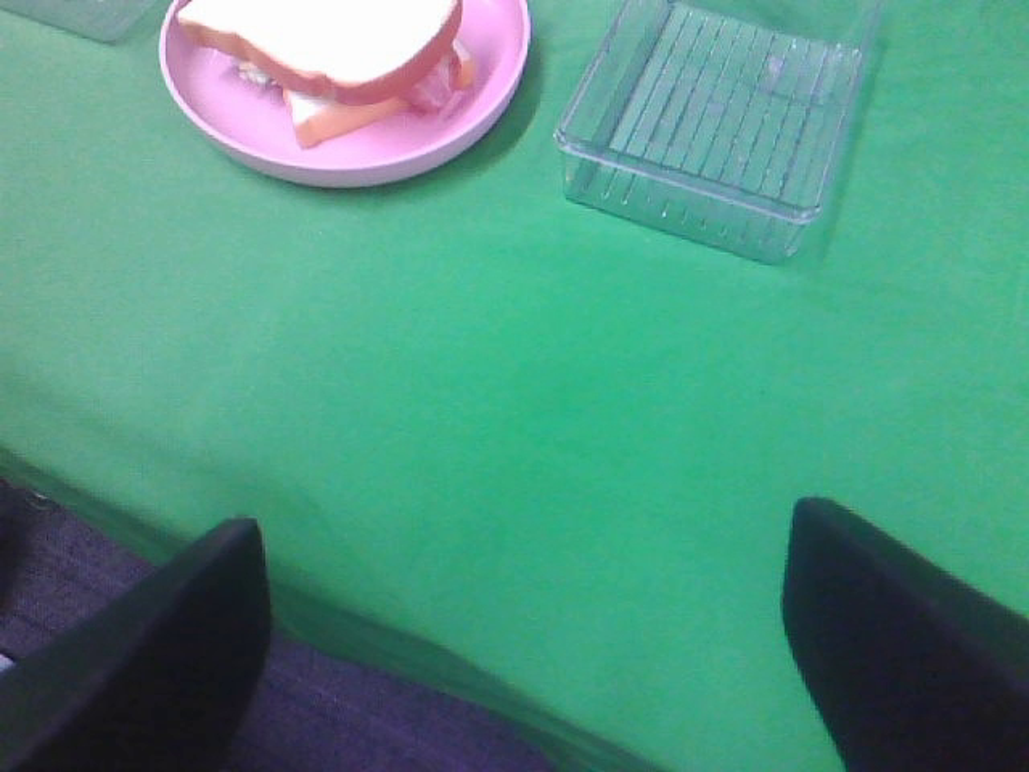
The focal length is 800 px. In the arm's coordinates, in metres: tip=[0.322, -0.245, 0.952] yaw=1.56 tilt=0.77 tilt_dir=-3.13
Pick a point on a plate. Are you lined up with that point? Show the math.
Plate: at (245, 116)
Spot straight below the gripper: (512, 654)
Error right in the picture ≈ -0.148 m
Error up in the picture ≈ 0.284 m
Picture right, in the arm's axes = (cos(yaw), sin(yaw)) = (cos(1.56), sin(1.56)) = (0.011, 1.000)
Picture up, in the arm's axes = (-sin(yaw), cos(yaw)) = (-1.000, 0.011)
Move = error right · picture right + error up · picture up = -0.148 · (0.011, 1.000) + 0.284 · (-1.000, 0.011) = (-0.286, -0.145) m
Target = tip + move = (0.322, -0.245) + (-0.286, -0.145) = (0.036, -0.390) m
Length of the move = √((-0.286)² + (-0.145)²) = 0.321 m
Lined up (within 0.02 m)? 0.321 ≥ 0.02, so no
